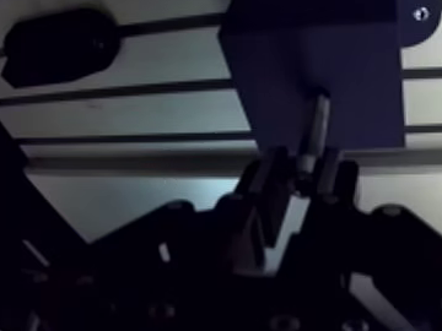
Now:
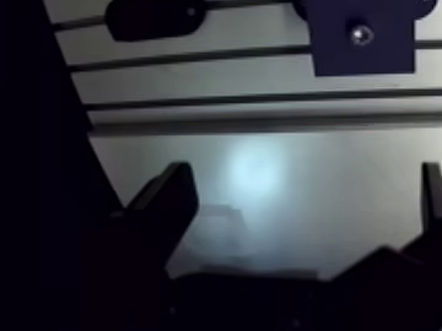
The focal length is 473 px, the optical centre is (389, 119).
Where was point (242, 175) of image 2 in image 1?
hidden
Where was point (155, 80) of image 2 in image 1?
[82, 116]
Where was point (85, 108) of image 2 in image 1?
[17, 142]
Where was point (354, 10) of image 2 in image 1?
[303, 69]
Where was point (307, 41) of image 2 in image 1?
hidden
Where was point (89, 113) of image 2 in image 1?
[22, 147]
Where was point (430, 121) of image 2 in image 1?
[429, 163]
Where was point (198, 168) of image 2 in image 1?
[150, 207]
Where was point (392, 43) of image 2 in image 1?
[367, 112]
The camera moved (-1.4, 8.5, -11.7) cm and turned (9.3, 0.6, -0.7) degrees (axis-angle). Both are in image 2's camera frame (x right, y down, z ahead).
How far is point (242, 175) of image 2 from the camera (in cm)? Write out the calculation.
Match in image 1: hidden, so can't triangulate
Depth ≈ 48.5 cm
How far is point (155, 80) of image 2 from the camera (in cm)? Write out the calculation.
Match in image 1: (82, 116)
Lens distortion: too large to triangulate
Depth ≈ 42.7 cm
